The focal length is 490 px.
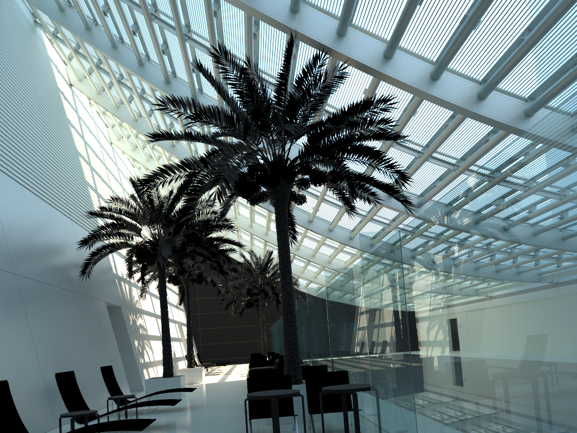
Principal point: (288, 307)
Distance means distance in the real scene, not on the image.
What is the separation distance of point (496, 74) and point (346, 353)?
5.48 m

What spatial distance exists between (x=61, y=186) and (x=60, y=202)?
94cm

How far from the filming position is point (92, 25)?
1496 centimetres

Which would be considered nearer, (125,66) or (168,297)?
(125,66)

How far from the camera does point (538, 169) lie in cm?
310

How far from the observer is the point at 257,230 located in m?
27.2

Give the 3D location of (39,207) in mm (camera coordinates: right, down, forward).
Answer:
(-6473, -2606, 12782)

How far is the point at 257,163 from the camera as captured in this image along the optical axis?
9.32m

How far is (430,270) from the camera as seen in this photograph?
16.5ft

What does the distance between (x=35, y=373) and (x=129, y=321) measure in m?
9.40

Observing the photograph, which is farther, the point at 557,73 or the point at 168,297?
the point at 168,297

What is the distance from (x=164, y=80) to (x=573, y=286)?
49.1ft

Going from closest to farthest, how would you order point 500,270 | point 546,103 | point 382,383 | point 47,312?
1. point 500,270
2. point 382,383
3. point 546,103
4. point 47,312

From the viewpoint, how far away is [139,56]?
14.5 meters

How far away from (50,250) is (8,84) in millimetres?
4714

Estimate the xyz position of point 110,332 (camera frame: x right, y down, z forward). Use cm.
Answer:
(-578, 81, 1597)

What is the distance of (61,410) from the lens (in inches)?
412

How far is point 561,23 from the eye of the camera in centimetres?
2698

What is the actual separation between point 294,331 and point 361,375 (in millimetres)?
1474

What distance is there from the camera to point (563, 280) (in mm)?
2919

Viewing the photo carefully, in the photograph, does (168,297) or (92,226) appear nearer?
(92,226)

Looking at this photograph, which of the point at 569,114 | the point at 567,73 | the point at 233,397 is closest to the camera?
the point at 569,114

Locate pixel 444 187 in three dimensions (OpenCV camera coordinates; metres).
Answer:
(4.25, -3.28, 13.39)
